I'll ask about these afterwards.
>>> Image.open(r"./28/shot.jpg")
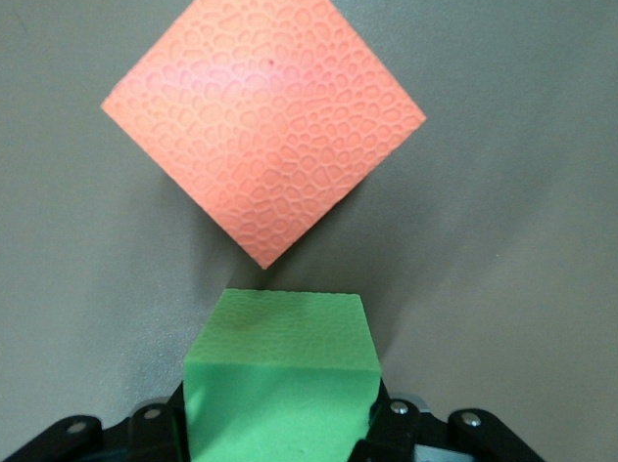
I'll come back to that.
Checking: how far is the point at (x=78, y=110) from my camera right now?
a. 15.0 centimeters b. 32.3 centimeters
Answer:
a. 15.0 centimeters
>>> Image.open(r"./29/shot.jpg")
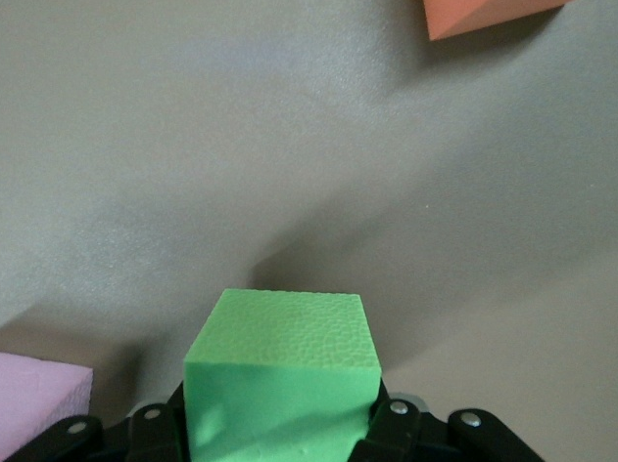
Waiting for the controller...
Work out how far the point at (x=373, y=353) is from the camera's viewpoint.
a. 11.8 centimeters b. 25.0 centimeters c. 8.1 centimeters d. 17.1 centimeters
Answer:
a. 11.8 centimeters
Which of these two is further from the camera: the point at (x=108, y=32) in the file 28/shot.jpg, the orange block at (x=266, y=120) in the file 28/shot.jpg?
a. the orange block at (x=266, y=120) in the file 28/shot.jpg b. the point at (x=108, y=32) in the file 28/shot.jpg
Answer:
b. the point at (x=108, y=32) in the file 28/shot.jpg
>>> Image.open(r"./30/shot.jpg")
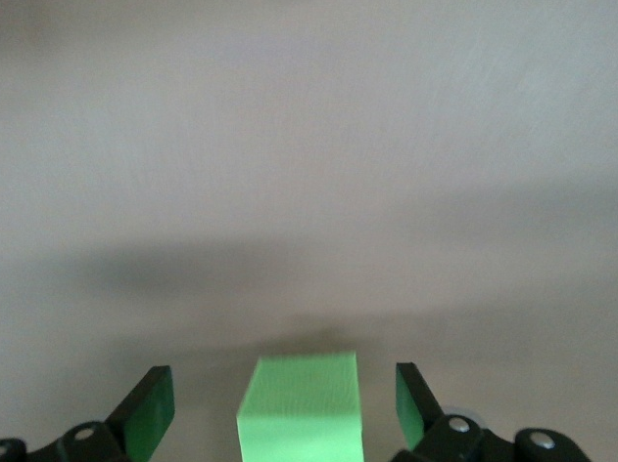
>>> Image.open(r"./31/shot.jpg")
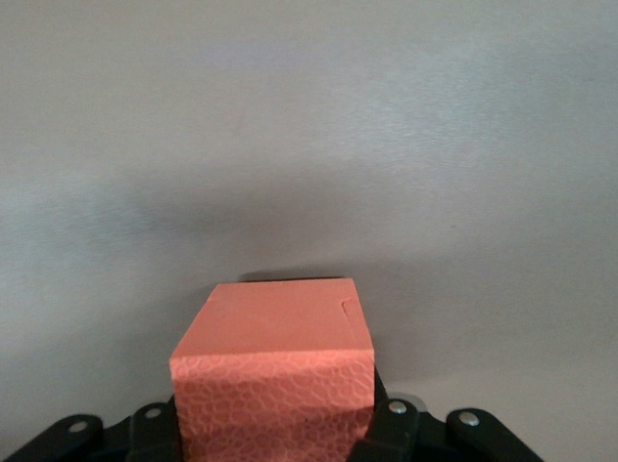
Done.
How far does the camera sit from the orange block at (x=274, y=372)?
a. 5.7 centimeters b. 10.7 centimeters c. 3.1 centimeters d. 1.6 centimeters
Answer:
b. 10.7 centimeters
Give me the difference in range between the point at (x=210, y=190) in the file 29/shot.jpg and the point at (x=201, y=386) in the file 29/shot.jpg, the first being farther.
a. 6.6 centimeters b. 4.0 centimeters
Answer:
a. 6.6 centimeters
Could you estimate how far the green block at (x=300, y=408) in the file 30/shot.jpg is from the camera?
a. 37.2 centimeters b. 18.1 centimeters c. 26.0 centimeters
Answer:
b. 18.1 centimeters
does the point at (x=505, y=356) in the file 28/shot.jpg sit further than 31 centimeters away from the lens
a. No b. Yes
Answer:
a. No
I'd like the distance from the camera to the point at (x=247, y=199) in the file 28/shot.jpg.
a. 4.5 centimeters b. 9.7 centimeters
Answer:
b. 9.7 centimeters
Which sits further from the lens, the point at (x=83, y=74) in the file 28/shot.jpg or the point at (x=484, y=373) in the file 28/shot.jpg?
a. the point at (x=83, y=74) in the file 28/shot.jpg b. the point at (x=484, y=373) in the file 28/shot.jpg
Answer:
b. the point at (x=484, y=373) in the file 28/shot.jpg
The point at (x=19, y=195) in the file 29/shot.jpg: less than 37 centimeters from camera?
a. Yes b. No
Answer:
a. Yes
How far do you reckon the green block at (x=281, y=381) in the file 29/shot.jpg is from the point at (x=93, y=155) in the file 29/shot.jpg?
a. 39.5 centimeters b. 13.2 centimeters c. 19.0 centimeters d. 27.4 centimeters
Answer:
b. 13.2 centimeters
